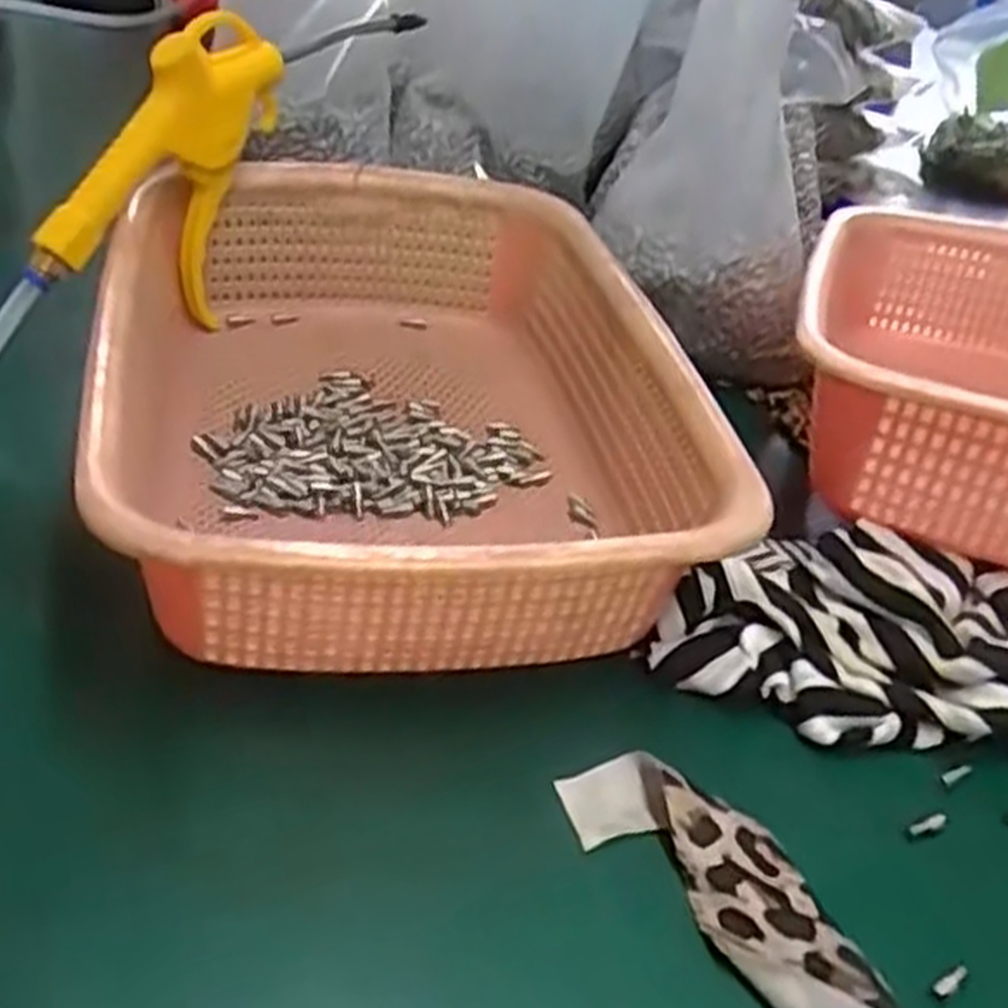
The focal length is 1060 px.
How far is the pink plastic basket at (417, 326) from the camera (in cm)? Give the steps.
Opposite edges: (75, 487), (767, 487)
True size ≈ 28.1 cm
Apparent size = 767 - 75 = 692 px
Distance = focal length × true size / apparent size = 1060 × 28.1 / 692 = 43.0 cm
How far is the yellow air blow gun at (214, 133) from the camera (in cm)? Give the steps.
Opposite edges: (418, 14), (202, 330)
True size ≈ 18.2 cm
Apparent size = √((418 - 202)² + (330 - 14)²) = 383 px
Distance = focal length × true size / apparent size = 1060 × 18.2 / 383 = 50.4 cm
